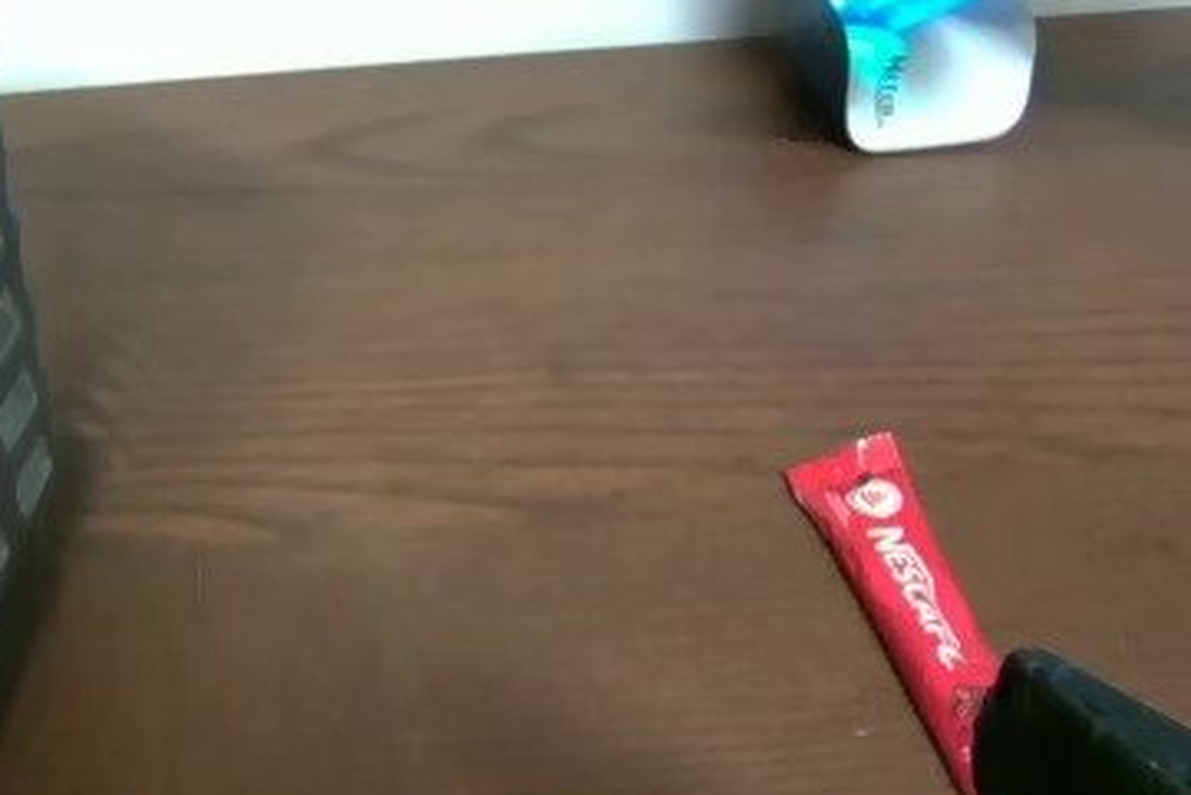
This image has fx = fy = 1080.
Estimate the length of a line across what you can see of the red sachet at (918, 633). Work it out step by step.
Actual size ~ 2.3 cm
Edges: (889, 648), (969, 608)
Apparent size = sqrt((969 - 889)**2 + (648 - 608)**2) = 89 px
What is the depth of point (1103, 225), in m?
0.441
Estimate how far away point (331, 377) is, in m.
0.382
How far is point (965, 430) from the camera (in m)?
0.350
